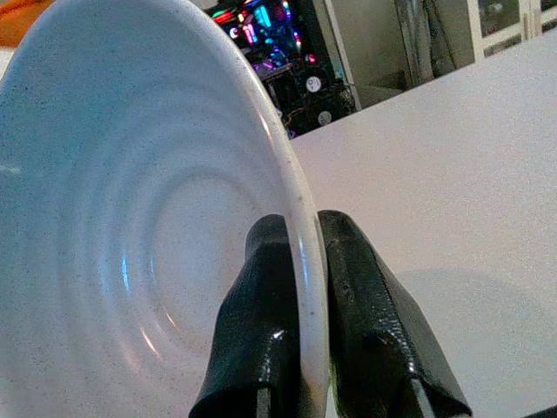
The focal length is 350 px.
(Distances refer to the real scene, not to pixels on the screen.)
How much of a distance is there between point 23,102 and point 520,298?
0.287m

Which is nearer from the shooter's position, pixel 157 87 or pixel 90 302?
pixel 157 87

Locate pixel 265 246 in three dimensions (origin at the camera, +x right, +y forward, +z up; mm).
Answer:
(-3, 74, -9)

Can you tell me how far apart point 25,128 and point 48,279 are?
0.063 metres

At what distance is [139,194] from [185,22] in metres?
0.090

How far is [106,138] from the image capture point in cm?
13.4

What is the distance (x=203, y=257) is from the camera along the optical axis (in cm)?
13.2

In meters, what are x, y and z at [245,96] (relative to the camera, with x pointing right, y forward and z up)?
(-0.006, 0.061, 0.019)

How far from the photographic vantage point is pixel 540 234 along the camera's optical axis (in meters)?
0.273

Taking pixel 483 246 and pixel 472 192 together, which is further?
pixel 472 192

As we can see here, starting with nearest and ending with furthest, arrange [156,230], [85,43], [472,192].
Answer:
[85,43] → [156,230] → [472,192]

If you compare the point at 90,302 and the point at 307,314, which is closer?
the point at 307,314

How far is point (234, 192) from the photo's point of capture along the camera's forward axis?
0.393 feet

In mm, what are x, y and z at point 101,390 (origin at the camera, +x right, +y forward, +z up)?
(-69, 137, -73)

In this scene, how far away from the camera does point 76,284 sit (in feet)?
0.490

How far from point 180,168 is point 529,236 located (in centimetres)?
27.7

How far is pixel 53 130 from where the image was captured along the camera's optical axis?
13.0 centimetres

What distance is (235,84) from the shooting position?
6.2 cm

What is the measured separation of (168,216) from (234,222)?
1.35 inches

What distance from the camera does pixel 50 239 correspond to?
0.147 metres

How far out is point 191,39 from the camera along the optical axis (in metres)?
0.072

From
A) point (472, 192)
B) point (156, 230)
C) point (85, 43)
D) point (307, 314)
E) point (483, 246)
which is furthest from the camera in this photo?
point (472, 192)

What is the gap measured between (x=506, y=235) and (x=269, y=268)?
288 mm
